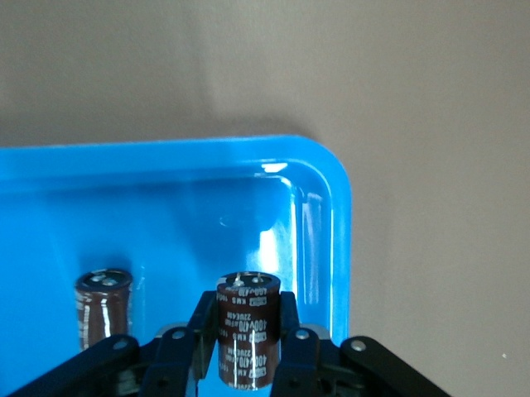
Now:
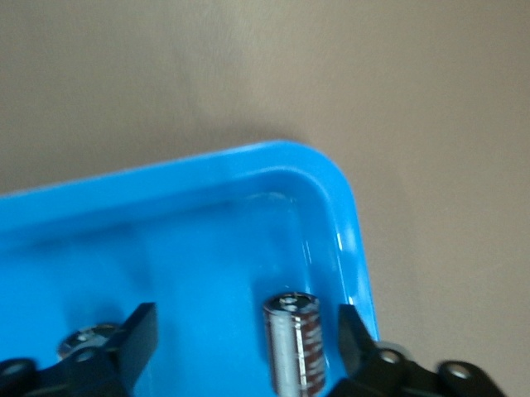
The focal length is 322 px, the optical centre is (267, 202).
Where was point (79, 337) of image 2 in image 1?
[92, 278]
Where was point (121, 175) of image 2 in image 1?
[154, 146]
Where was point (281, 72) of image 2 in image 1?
[305, 69]
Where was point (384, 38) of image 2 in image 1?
[401, 54]
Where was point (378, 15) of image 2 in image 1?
[400, 31]
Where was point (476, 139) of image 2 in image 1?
[459, 157]
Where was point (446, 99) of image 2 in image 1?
[442, 118]
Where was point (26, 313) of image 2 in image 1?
[43, 252]
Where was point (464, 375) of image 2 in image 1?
on the gripper
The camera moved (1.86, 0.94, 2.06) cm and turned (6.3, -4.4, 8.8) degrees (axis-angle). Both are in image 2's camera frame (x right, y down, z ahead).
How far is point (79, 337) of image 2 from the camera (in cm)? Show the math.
In image 1: (92, 278)
Lens distortion: small
With the camera's turn undone = (92, 278) rotated by (-6.3, 4.4, -8.8) degrees = (133, 337)
Shift in x = 133 − 79 = 54 px
Pixels from centre = 133 − 267 = -134 px
Depth = (focal length × move right − pixels from centre × move ahead) ÷ shift = (322 × 1.86 − (-134) × 2.06) ÷ 54 = (598.92 − (-276.04)) ÷ 54 = 874.96 ÷ 54 = 16.2 cm
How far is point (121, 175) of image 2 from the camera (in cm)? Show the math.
In image 1: (154, 146)
Lens distortion: small
With the camera's turn undone = (154, 146) rotated by (-6.3, 4.4, -8.8) degrees = (178, 198)
Shift in x = 178 − 121 = 57 px
Pixels from centre = 178 − 267 = -89 px
Depth = (focal length × move right − pixels from centre × move ahead) ÷ shift = (322 × 1.86 − (-89) × 2.06) ÷ 57 = (598.92 − (-183.34)) ÷ 57 = 782.26 ÷ 57 = 13.7 cm
